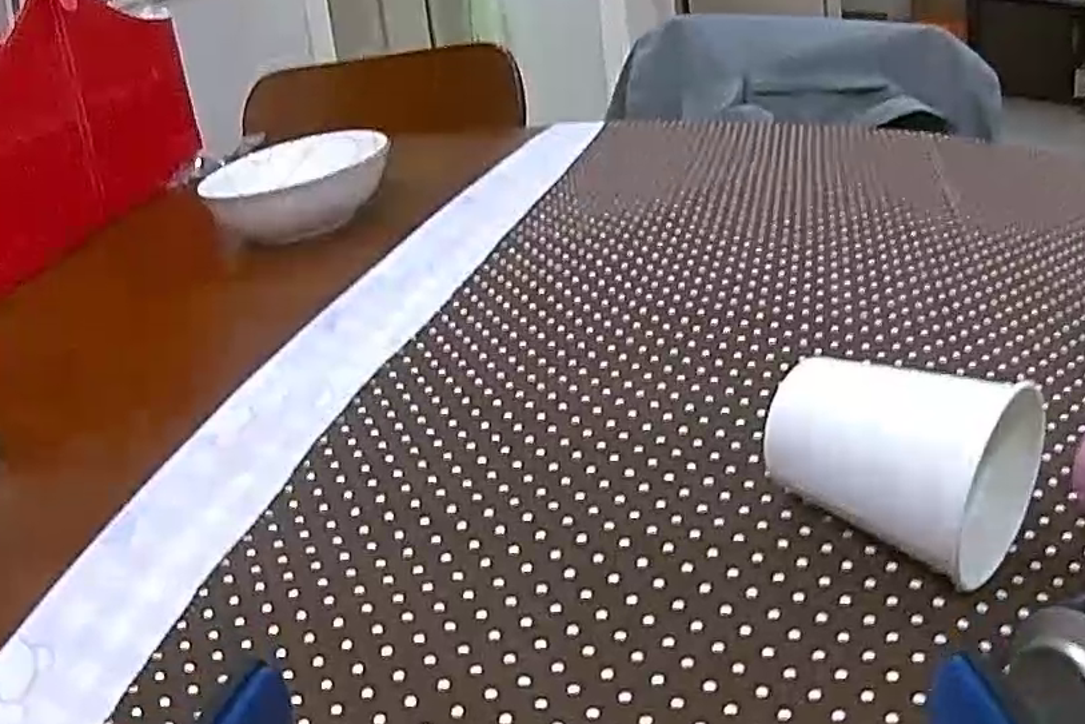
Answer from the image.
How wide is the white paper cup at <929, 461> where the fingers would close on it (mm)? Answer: 60
